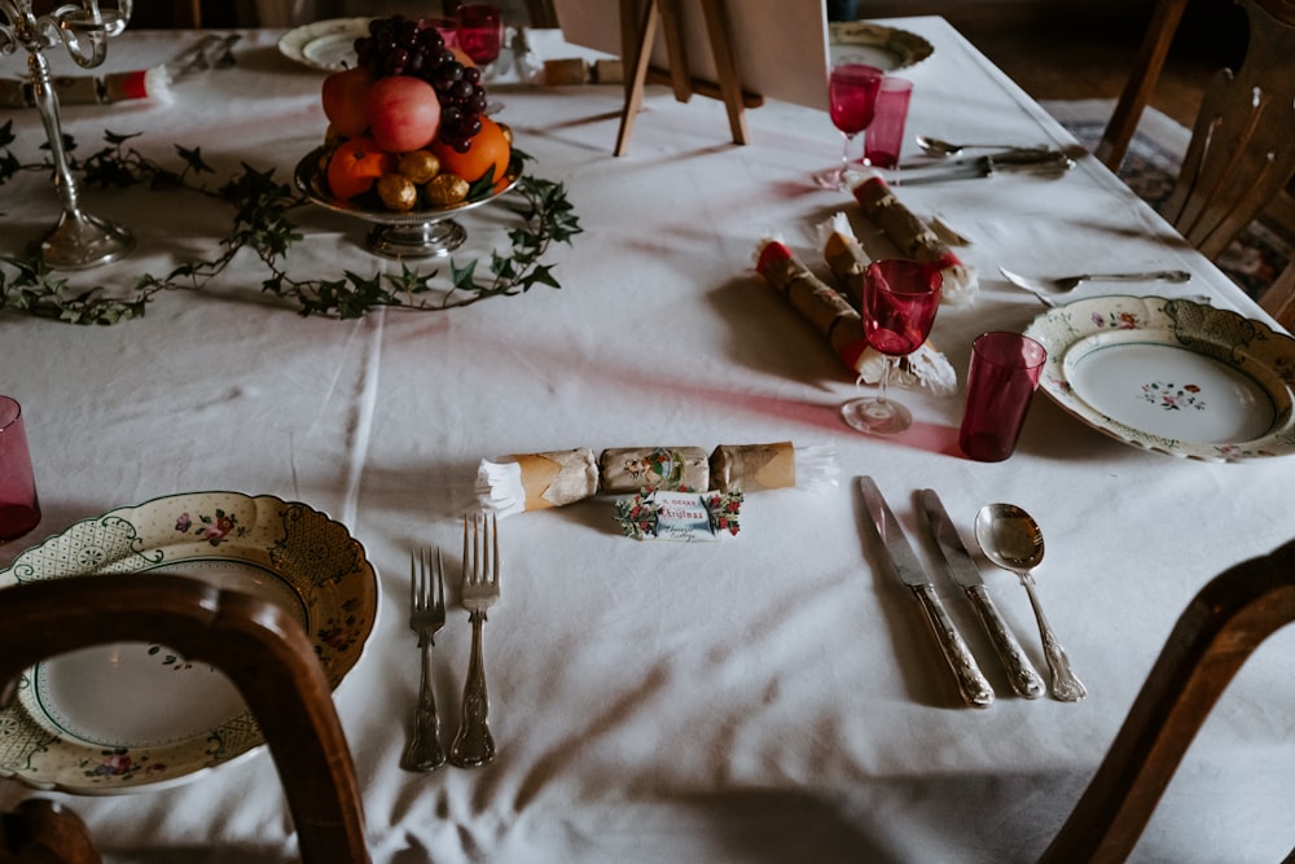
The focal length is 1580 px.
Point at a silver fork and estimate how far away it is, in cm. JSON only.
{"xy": [475, 605], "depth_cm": 106.9}
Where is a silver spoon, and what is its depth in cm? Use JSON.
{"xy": [1022, 558], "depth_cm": 111.3}
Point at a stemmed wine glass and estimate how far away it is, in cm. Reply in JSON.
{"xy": [894, 334], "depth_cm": 125.3}
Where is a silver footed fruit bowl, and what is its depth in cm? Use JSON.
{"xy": [404, 224], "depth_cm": 152.4}
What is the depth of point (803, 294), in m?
1.405
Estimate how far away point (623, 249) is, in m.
1.547
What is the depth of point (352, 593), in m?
1.053
